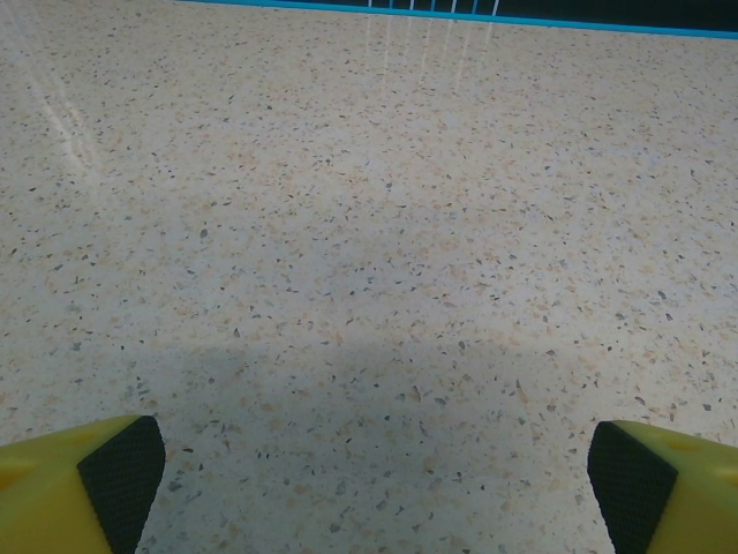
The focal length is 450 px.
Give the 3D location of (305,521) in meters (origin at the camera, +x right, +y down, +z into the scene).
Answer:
(-0.020, 0.077, 0.140)

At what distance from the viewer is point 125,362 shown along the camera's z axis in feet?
0.557

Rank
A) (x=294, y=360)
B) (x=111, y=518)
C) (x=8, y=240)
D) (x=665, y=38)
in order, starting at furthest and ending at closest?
(x=665, y=38) > (x=8, y=240) > (x=294, y=360) > (x=111, y=518)

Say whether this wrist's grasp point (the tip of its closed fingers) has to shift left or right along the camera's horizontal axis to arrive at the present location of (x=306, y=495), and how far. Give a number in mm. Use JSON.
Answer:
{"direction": "left", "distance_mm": 22}

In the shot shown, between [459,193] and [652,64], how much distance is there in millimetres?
226

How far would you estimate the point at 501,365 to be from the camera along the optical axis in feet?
0.581

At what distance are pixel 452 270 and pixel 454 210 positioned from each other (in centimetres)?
3.9

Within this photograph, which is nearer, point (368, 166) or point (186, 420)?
point (186, 420)

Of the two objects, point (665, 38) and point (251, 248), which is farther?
point (665, 38)

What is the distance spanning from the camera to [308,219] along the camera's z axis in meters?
0.219

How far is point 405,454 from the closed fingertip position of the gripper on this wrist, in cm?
6.8

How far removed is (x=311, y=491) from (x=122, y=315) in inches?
4.12

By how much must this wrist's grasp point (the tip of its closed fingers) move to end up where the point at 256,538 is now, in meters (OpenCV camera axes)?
(-0.036, 0.046, 0.044)

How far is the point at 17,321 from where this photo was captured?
0.178 metres

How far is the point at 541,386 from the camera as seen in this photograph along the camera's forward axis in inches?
6.79

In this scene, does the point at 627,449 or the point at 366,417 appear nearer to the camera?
the point at 627,449

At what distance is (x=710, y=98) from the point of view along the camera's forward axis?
1.010 feet

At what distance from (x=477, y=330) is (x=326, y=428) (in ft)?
0.240

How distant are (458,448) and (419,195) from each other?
0.419 feet

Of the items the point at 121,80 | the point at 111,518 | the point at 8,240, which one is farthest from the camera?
the point at 121,80

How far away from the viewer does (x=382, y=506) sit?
144 mm

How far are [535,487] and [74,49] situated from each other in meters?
0.379

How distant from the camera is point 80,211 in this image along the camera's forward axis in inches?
8.44

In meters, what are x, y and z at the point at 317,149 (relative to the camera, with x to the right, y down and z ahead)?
(-0.029, -0.071, 0.252)

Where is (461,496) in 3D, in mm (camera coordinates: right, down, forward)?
(31, 73, 147)

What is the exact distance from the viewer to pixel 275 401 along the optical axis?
0.164m

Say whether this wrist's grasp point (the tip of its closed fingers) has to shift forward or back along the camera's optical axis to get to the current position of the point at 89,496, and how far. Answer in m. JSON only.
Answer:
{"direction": "back", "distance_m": 0.022}
